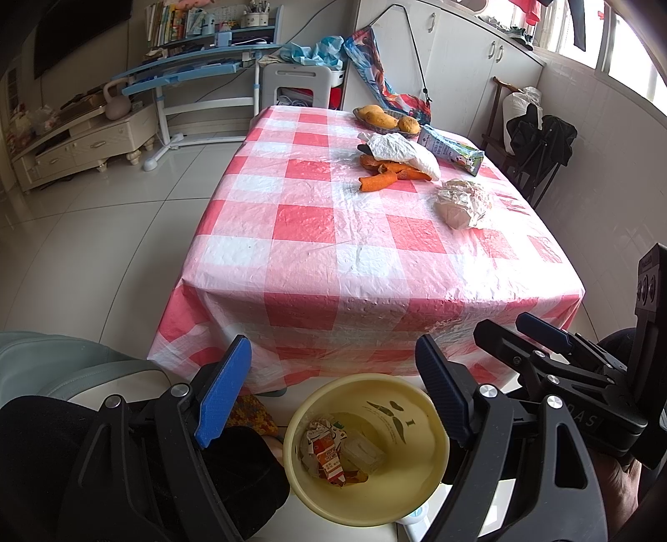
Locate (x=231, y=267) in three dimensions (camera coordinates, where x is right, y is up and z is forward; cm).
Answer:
(-7.8, 0.3, 19.0)

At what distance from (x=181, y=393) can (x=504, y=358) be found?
0.155 m

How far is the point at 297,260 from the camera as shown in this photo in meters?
0.205

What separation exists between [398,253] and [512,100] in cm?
149.0

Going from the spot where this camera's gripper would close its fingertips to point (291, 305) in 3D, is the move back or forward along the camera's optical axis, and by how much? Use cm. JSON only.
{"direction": "forward", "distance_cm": 6.0}

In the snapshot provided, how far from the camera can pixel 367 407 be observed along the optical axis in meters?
0.411

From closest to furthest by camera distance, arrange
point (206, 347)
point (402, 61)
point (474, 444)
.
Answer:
1. point (474, 444)
2. point (206, 347)
3. point (402, 61)

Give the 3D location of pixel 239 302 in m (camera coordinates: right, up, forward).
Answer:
(-0.071, -0.024, 0.188)

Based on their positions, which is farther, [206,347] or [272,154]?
[272,154]

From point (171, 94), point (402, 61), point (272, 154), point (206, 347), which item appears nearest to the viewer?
point (206, 347)

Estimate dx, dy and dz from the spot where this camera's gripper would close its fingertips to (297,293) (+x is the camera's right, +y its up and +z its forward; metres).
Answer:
(-0.025, 0.019, 0.057)

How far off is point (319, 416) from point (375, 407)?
10.7 centimetres

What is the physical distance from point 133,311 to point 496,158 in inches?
71.28

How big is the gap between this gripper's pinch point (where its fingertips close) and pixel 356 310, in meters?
0.071

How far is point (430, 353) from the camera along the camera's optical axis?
3.81 inches

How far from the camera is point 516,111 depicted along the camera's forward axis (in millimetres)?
898

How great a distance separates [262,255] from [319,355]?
145mm

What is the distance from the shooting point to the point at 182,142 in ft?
4.005

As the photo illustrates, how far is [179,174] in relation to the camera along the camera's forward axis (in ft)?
3.359

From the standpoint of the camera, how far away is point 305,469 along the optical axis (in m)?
0.372

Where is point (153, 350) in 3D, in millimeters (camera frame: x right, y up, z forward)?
(-165, -74, 187)

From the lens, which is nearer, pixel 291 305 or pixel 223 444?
pixel 291 305

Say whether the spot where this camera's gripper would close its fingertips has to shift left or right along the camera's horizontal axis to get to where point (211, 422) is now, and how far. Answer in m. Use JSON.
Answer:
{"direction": "left", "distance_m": 0.040}

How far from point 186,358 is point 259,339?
9.2 centimetres

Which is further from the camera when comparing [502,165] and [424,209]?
[502,165]

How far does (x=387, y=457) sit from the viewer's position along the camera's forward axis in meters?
0.384

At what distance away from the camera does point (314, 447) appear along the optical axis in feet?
1.319
